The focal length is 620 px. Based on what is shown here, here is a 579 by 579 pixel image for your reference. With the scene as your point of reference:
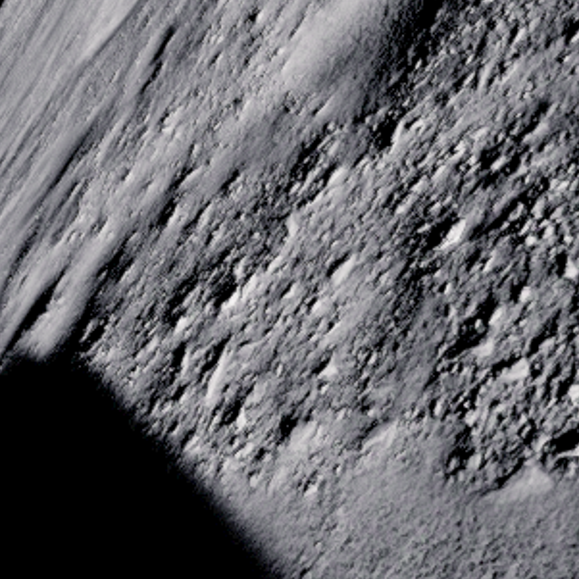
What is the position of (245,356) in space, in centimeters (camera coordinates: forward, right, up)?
(191, -14, -22)

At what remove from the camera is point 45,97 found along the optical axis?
8589 mm

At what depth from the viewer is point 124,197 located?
3.83 m

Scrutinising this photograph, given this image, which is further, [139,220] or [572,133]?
[139,220]

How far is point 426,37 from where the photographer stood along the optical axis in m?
2.19

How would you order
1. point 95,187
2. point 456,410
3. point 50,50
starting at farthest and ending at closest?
point 50,50 → point 95,187 → point 456,410

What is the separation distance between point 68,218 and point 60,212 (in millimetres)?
288

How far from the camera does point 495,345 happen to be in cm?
124

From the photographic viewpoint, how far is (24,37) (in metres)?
17.6

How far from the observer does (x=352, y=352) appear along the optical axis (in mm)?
1555

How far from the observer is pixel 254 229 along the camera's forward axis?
7.67ft

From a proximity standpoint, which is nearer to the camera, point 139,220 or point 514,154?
point 514,154

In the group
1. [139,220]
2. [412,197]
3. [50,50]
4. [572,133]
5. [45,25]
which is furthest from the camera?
[45,25]

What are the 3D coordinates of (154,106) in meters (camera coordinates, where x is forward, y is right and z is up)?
(4.25, -0.91, 1.21)

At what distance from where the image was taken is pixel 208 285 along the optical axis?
2.37 metres

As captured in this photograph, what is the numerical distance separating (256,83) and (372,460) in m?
2.32

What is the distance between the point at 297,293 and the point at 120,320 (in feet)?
4.10

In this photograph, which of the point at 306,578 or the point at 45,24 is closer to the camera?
the point at 306,578

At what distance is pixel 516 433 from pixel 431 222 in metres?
0.68

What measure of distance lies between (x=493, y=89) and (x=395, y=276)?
60 cm

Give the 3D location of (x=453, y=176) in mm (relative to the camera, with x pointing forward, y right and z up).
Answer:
(1661, 432, 294)

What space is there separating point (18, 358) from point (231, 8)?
8.37 feet

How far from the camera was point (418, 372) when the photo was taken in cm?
135
